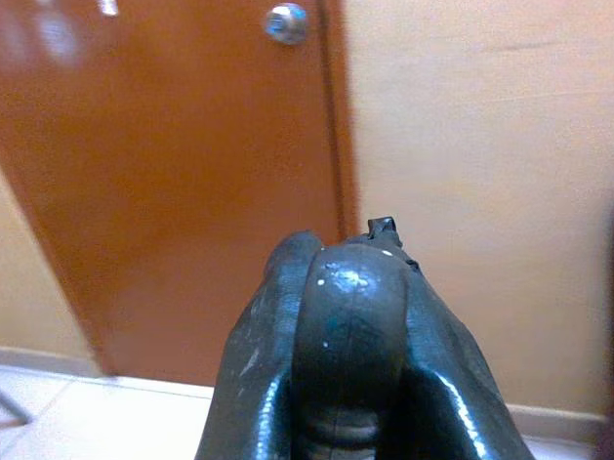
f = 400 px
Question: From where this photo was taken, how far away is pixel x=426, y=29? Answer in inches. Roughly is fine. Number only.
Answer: 22

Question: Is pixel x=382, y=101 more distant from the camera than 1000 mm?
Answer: nope

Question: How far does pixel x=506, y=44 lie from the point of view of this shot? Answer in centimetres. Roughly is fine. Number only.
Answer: 54

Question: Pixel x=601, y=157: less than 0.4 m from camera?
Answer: nope

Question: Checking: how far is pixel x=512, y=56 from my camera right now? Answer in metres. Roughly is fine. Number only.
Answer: 0.55

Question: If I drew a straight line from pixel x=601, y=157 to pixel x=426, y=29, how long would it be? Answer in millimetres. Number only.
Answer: 321

